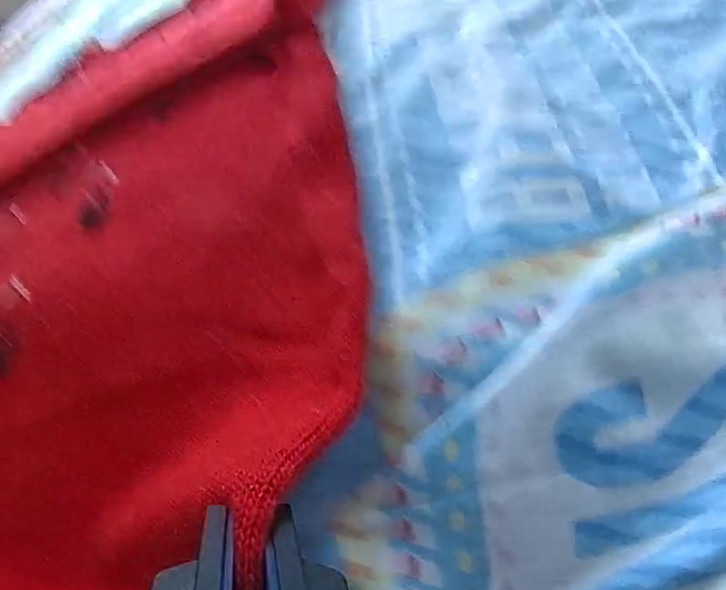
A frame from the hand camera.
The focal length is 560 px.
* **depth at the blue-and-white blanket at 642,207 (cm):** 17.8
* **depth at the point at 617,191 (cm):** 18.5
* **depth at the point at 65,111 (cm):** 37.3
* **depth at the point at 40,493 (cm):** 19.5
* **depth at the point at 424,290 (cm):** 19.6
